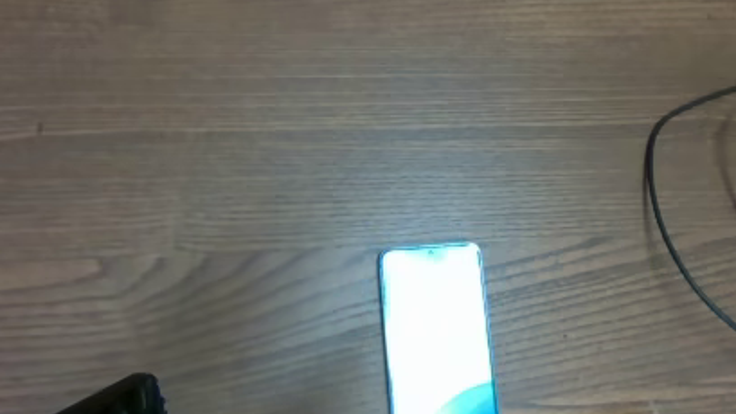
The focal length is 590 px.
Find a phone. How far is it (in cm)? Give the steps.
Pixel: (438, 344)
Endpoints: (387, 366), (489, 355)
Span in the image = sqrt((489 - 387)**2 + (366 - 355)**2) = 103 px
Actual span ~ 7.3 cm
Distance from the camera = focal length * actual span / span in the image = 590 * 7.3 / 103 = 41.8 cm
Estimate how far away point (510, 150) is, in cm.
47.1
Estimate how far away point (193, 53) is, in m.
0.43
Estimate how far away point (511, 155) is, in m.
0.47
